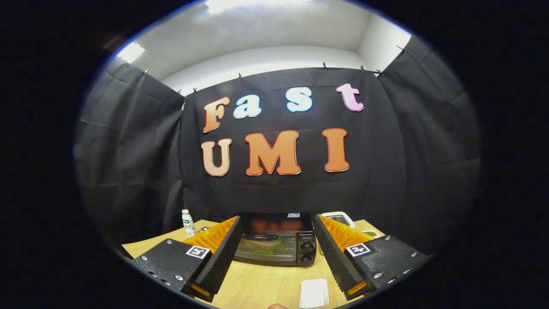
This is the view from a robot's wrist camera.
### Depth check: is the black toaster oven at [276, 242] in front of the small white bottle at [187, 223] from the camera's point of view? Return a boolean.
true

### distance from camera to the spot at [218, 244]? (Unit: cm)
It's roughly 8.1cm from the lens.

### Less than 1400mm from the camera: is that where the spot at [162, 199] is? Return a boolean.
true

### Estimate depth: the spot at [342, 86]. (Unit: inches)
About 32.3in.

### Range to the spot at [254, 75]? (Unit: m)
It's 0.968m away.

